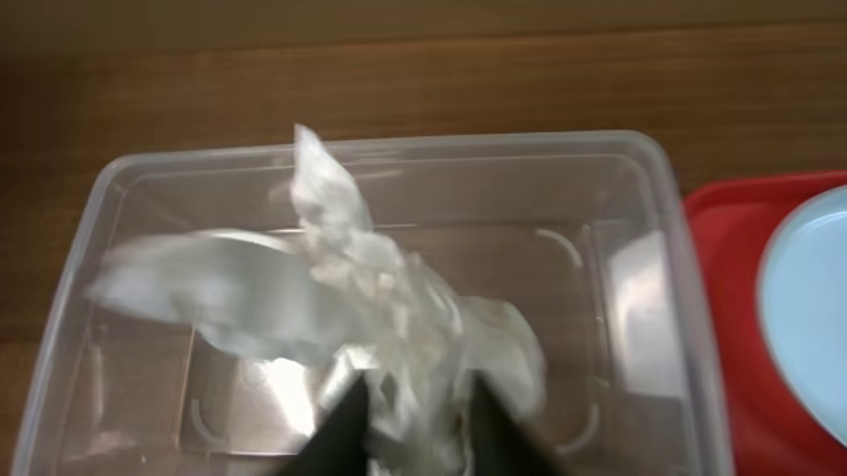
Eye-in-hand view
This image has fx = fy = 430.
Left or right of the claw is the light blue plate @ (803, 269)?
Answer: right
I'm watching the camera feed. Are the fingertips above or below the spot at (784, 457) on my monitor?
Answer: above
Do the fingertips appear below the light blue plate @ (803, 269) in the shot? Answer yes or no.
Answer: yes
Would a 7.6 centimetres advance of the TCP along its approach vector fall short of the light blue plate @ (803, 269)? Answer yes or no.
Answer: yes
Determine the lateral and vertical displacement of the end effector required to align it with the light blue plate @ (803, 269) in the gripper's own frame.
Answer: 24.9 centimetres right and 6.7 centimetres down
